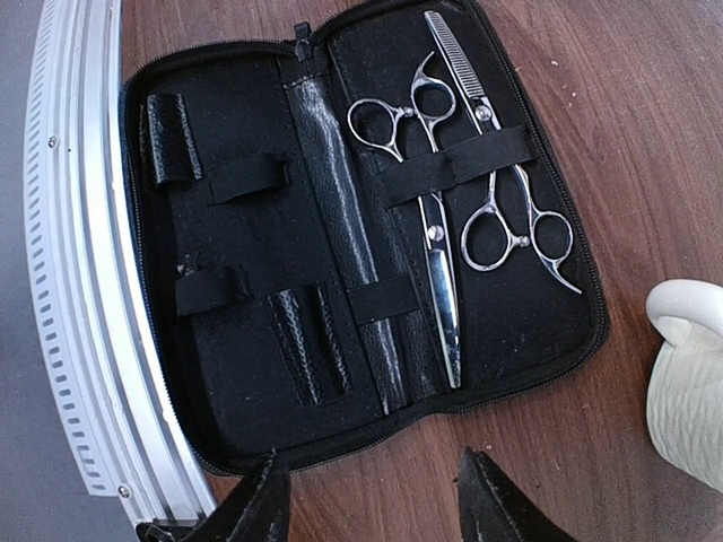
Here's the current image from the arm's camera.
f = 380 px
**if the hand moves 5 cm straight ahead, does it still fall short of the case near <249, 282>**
Yes

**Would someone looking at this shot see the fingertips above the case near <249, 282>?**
No

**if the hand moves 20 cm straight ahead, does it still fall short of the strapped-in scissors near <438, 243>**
No

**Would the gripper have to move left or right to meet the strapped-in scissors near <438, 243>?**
Right

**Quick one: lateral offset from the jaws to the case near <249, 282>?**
Left: 5.6 cm

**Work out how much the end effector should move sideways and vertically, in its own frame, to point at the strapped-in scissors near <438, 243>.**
Right: 3.0 cm, up: 2.9 cm

